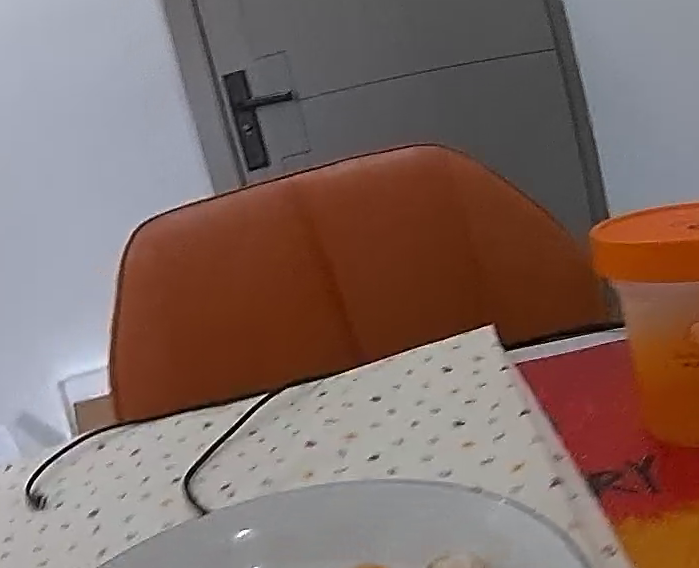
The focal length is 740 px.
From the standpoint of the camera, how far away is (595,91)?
1633 mm

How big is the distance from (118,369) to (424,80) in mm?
1271

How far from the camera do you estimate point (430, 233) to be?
0.76 metres

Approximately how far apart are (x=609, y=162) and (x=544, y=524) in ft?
5.18

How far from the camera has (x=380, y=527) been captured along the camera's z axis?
0.922 feet

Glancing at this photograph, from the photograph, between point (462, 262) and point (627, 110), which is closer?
point (462, 262)

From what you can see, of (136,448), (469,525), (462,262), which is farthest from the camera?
(462,262)

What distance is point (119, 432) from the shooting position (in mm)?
573

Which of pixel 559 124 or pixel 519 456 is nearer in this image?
pixel 519 456

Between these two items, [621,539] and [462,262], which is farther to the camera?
[462,262]

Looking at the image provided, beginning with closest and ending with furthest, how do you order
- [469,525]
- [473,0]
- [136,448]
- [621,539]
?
[469,525]
[621,539]
[136,448]
[473,0]

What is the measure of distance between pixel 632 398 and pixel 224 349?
377 millimetres

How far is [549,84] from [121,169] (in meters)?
1.04

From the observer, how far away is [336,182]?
30.83 inches

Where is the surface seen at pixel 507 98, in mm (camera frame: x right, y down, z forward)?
(369, -451, 1721)

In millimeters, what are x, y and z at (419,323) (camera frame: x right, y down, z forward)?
(70, 39, 747)

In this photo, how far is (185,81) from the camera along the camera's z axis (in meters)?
1.71

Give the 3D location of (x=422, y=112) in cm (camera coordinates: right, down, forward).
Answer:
(16.8, -40.7, 172.6)

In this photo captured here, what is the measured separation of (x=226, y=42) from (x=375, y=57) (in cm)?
34.6

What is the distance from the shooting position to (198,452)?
49.1cm

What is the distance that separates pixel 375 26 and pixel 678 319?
4.934 ft

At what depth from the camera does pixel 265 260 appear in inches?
28.68

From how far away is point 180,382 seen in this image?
0.63m
